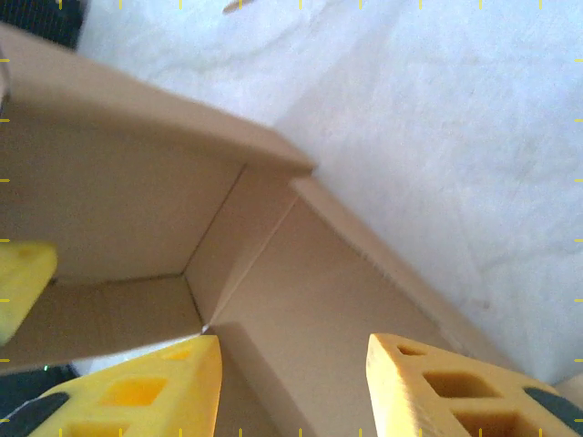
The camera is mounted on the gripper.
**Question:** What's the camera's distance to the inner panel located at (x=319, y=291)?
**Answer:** 0.217 m.

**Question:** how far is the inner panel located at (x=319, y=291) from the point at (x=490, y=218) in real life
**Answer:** 0.101 m.

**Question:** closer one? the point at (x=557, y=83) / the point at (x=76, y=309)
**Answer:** The point at (x=557, y=83).

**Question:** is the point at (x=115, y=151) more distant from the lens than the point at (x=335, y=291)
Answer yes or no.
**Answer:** No.

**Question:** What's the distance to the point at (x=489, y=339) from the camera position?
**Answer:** 0.163 m.

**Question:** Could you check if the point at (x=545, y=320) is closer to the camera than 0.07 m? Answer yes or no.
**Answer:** No.

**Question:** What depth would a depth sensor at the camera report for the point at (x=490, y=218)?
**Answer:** 0.163 m.

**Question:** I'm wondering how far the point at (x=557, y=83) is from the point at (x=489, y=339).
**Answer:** 0.115 m.

